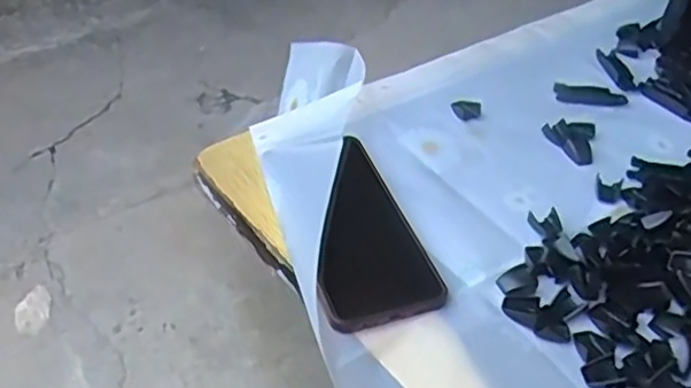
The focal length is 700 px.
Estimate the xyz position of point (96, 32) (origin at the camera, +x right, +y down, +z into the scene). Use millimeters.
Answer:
(-488, -317, 1379)

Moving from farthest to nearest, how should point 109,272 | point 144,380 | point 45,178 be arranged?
1. point 45,178
2. point 109,272
3. point 144,380

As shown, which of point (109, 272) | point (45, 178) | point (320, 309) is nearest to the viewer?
point (320, 309)

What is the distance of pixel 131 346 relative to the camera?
93.8cm

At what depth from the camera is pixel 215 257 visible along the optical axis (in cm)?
103.6

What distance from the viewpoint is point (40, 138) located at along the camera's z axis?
1.18 metres

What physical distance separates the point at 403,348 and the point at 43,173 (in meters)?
0.89

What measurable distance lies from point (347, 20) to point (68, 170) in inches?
27.33

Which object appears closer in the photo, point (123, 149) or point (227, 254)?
point (227, 254)

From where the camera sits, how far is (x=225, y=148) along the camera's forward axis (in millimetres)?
534

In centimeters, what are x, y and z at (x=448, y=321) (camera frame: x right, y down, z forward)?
(6.2, 7.8, 42.7)

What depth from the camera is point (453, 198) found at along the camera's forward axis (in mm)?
509

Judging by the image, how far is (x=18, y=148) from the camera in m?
1.16

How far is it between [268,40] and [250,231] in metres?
1.03

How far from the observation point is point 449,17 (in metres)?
1.57

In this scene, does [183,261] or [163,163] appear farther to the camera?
[163,163]

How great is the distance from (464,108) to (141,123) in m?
0.79

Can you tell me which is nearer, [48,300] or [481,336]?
[481,336]

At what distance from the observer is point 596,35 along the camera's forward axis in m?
0.69

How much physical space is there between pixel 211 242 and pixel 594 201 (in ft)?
2.17

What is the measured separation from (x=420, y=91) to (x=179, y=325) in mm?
542

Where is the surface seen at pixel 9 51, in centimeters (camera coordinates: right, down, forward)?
(-62.6, -26.6, 131.0)

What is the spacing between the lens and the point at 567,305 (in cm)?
44.4
